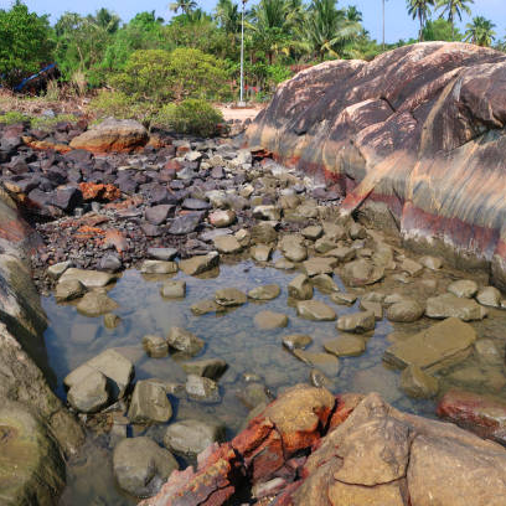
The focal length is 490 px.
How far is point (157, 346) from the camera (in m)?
5.94
